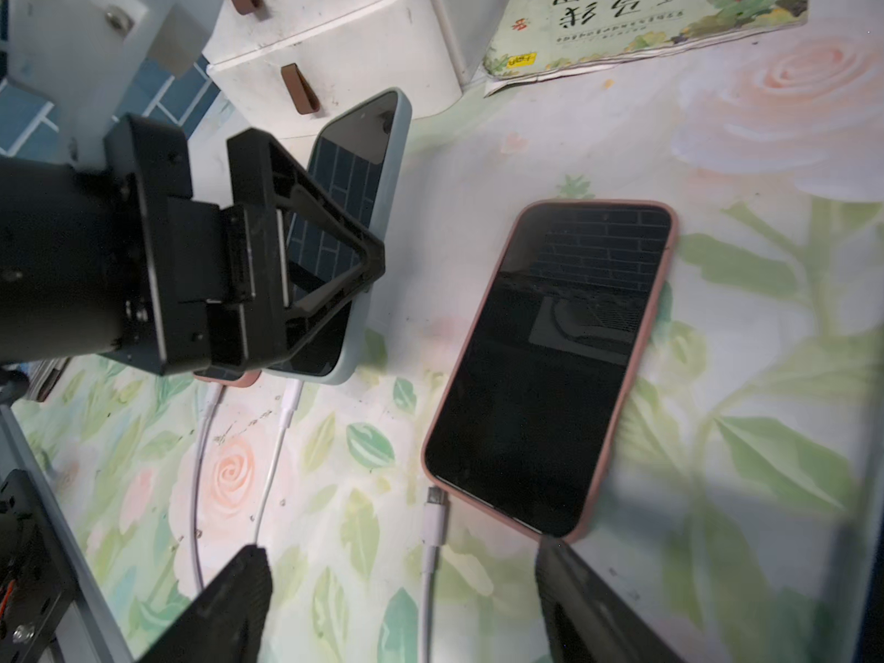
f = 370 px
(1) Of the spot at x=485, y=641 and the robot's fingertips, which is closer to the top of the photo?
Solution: The robot's fingertips.
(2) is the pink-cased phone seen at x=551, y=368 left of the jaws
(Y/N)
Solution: N.
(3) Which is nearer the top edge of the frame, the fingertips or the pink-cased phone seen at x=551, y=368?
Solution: The pink-cased phone seen at x=551, y=368.
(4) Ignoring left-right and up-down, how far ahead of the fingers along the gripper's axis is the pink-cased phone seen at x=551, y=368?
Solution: Roughly 8.3 cm.
